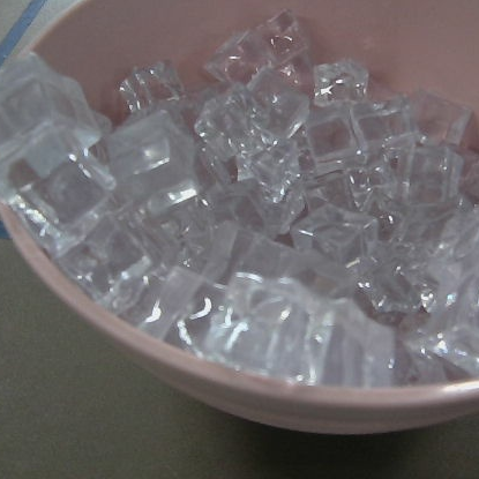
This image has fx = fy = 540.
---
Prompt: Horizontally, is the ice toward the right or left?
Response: left

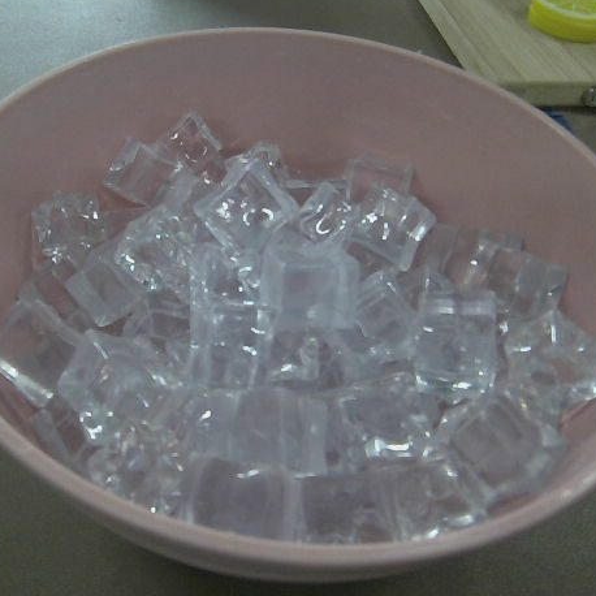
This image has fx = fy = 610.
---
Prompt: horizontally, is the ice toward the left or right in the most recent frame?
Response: right

